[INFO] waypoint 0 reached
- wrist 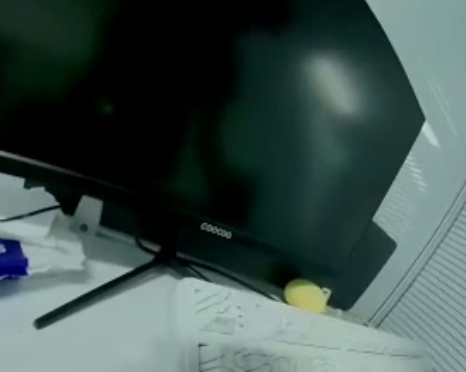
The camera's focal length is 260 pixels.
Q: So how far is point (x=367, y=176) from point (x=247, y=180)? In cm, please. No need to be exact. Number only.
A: 22
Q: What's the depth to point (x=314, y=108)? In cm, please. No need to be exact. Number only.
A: 33
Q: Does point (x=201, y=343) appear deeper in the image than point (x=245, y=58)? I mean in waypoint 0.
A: nope
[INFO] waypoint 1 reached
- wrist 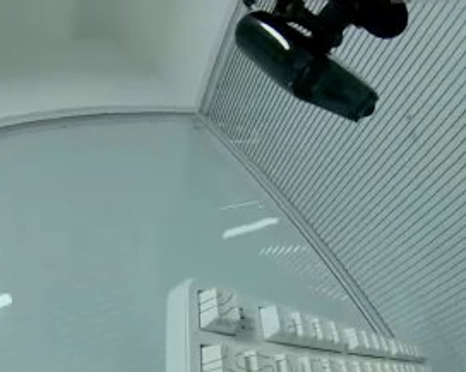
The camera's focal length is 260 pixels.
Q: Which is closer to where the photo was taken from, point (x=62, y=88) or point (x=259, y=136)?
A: point (x=62, y=88)
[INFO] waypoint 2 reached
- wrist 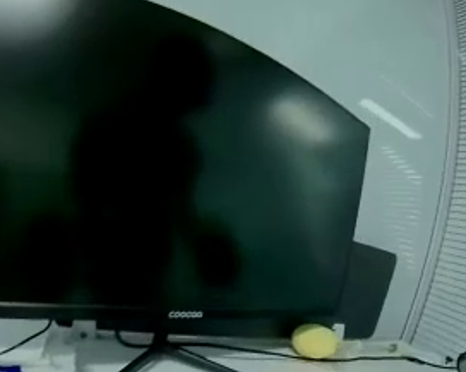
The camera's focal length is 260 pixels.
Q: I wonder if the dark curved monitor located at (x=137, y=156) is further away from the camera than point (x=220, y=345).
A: nope
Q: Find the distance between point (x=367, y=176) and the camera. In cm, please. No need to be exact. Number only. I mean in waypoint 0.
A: 41
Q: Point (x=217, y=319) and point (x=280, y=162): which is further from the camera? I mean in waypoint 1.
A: point (x=280, y=162)
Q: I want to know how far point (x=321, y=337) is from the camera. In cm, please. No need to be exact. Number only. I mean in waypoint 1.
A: 13
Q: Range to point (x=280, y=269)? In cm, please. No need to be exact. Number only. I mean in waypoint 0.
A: 47
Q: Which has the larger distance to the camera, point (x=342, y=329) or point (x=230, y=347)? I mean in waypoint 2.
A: point (x=342, y=329)
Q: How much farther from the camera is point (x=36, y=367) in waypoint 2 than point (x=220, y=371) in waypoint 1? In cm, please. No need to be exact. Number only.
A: 9
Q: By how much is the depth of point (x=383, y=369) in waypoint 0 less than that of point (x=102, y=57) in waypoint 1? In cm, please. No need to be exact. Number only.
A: 71
